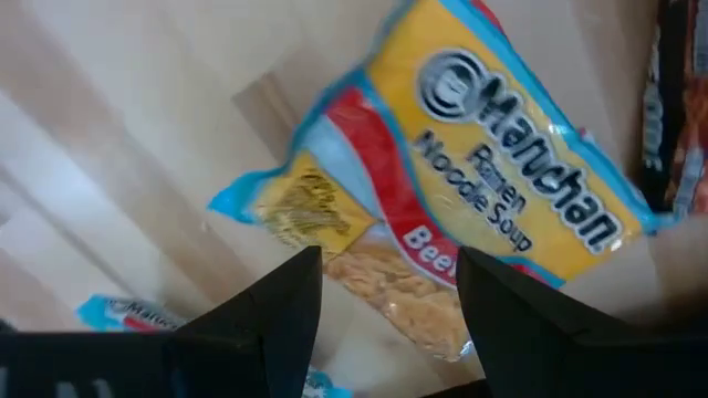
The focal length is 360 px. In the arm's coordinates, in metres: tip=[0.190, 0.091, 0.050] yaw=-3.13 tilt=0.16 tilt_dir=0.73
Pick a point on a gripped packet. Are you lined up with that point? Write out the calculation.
Gripped packet: pixel (444, 161)
Where the gripper would land: (395, 222)
Gap right in the picture ~ 0.015 m
Gap up in the picture ~ 0.022 m
Picture right, in the arm's axes = (cos(yaw), sin(yaw)) = (cos(-3.13), sin(-3.13)) = (-1.000, -0.012)
Picture up, in the arm's axes = (-sin(yaw), cos(yaw)) = (0.012, -1.000)
Move = gap right * picture right + gap up * picture up = 0.015 * (-1.000, -0.012) + 0.022 * (0.012, -1.000) = (-0.015, -0.022) m
Target = tip + move = (0.190, 0.091) + (-0.015, -0.022) = (0.175, 0.069) m
Length of the move = sqrt((-0.015)**2 + (-0.022)**2) = 0.027 m
Lined up (within 0.02 m)? 0.027 >= 0.02, so no
